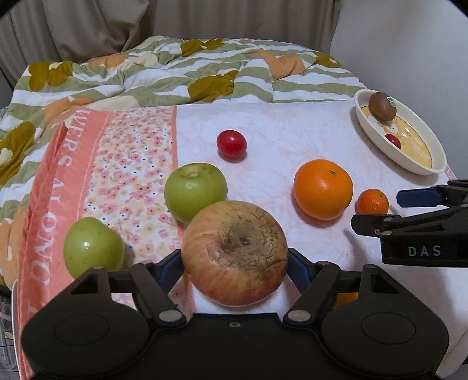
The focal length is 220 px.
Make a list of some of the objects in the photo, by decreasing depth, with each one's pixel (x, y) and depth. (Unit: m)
- brown kiwi: [383, 106]; 0.280 m
- red cherry tomato: [394, 139]; 0.237 m
- red cherry tomato: [231, 144]; 0.219 m
- large orange: [322, 189]; 0.172 m
- green apple: [192, 187]; 0.159 m
- green apple: [89, 243]; 0.132 m

